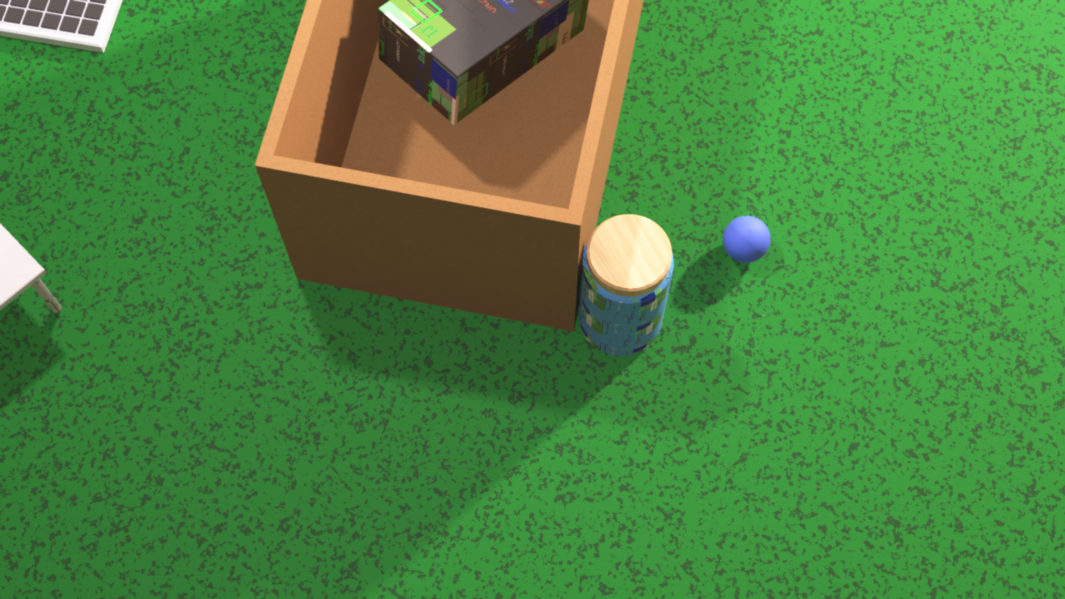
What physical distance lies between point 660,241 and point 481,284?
169 millimetres

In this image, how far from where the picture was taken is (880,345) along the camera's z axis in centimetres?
133.1

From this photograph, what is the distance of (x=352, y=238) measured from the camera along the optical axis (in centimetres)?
124.7

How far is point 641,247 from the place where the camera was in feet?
3.96

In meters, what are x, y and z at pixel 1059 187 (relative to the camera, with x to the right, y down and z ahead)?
(0.498, -0.106, 1.393)

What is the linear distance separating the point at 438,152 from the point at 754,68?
0.32 metres

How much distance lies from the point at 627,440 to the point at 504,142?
1.039 feet

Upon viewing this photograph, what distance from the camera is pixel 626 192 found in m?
1.39

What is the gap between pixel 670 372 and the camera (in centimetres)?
132.1

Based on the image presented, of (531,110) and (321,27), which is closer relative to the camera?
(321,27)

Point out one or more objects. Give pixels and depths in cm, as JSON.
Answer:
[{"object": "ball", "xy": [746, 239], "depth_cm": 132.8}]

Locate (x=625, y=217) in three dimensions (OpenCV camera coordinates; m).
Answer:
(0.077, -0.068, 1.218)

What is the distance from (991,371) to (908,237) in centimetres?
14.6

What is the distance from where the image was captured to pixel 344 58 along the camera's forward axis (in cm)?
133.0

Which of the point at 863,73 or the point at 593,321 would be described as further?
the point at 863,73

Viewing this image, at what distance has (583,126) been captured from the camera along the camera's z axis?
55.77 inches

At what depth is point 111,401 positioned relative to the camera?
131.2 centimetres

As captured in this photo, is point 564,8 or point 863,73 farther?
point 863,73
